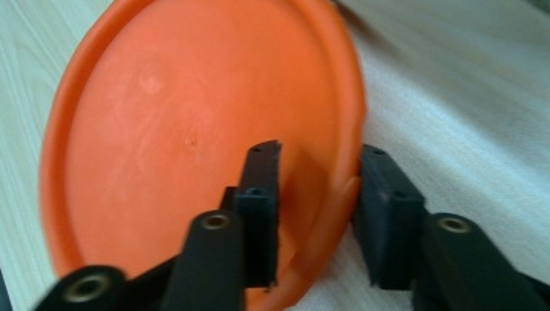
Q: does the spot at (232, 152) sit closer to the lens than the spot at (112, 161) does
A: yes
Q: Any idea how far the spot at (74, 253) is from the spot at (232, 152)? (in centimetres) Leave out the unit.
A: 7.5
Q: I want the one farther from the camera, the spot at (363, 178) or the spot at (74, 253).
A: spot at (74, 253)
Q: In this picture, how far from the camera is the spot at (438, 164)? (in centimetres) Leave out the unit.
A: 10.6
Q: Which is at less depth: the spot at (449, 256) or the spot at (83, 216)?
A: spot at (449, 256)
